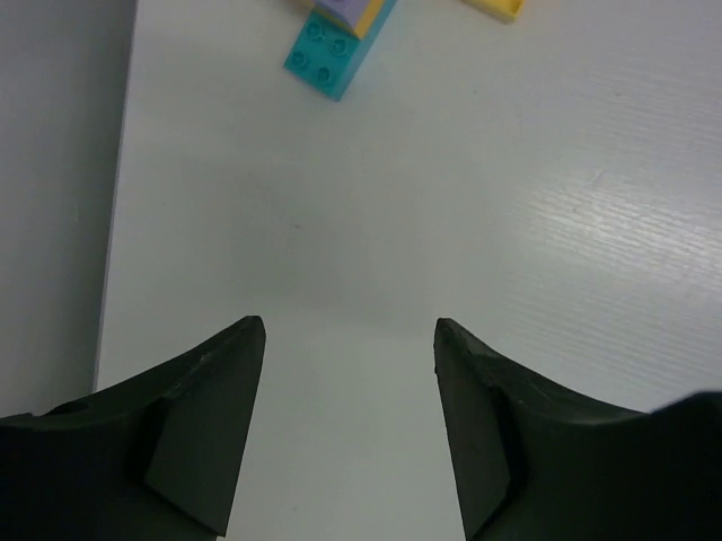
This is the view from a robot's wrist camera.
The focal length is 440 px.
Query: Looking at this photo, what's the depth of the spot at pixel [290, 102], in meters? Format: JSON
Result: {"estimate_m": 0.260}
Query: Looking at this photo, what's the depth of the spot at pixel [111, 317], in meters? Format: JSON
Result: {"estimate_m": 0.321}
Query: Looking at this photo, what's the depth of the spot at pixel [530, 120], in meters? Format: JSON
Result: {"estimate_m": 0.234}
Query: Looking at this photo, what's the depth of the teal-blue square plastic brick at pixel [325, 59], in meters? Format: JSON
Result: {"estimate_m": 0.231}
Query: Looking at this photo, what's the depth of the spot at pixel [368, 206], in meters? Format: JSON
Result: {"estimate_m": 0.263}
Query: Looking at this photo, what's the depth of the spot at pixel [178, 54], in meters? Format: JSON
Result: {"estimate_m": 0.268}
